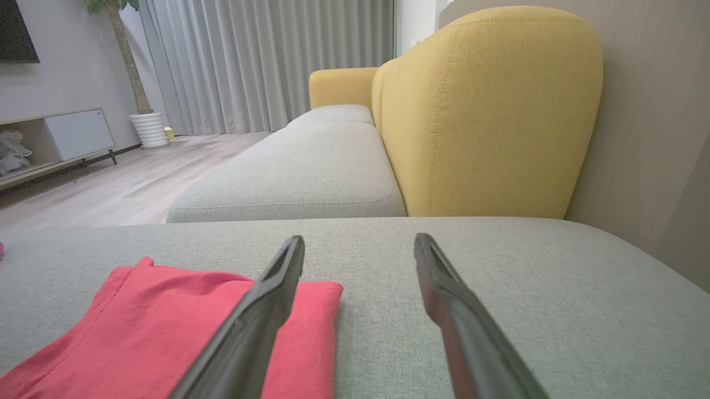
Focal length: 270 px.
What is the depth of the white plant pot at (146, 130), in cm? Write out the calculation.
Real span ≈ 27.7 cm
Edge pixels: (137, 133), (163, 126)
Span in pixels = √((163 - 137)² + (133 - 126)²) = 27 px
Depth = focal length × real span / span in pixels = 270 × 27.7 / 27 = 277.0 cm
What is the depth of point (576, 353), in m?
0.202
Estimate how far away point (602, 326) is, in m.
0.223
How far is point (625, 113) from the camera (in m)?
0.424
